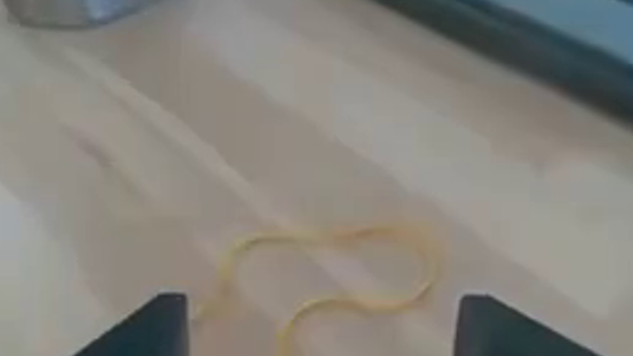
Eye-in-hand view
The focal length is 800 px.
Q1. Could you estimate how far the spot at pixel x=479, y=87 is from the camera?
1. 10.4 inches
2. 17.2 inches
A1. 2

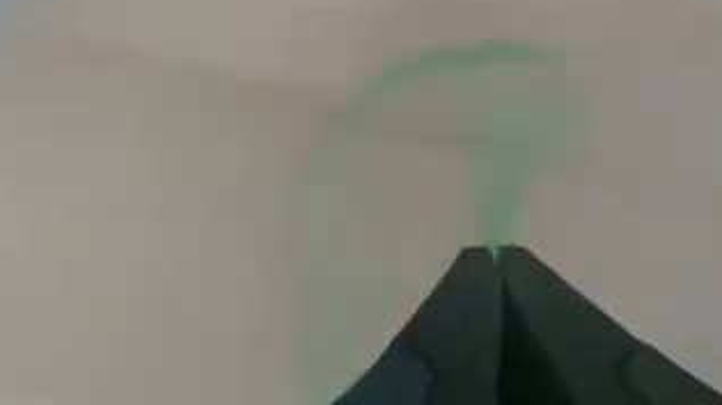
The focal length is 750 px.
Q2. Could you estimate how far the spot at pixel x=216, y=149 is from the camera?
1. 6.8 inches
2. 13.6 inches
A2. 1

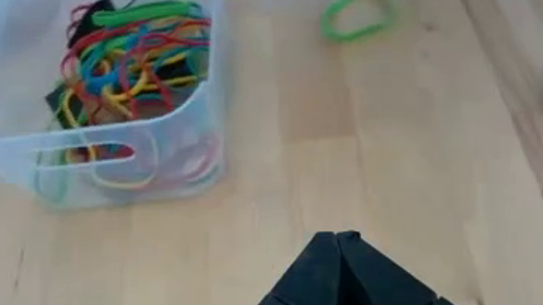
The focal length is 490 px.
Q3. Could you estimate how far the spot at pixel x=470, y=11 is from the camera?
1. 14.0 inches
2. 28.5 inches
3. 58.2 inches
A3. 1

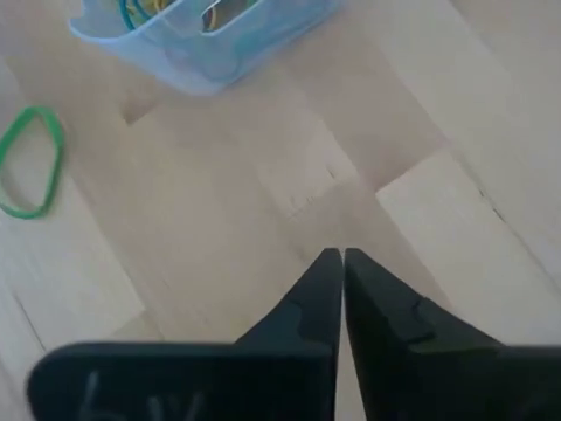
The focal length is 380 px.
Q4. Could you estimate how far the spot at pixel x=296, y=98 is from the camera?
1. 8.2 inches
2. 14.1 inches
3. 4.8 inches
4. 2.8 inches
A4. 1

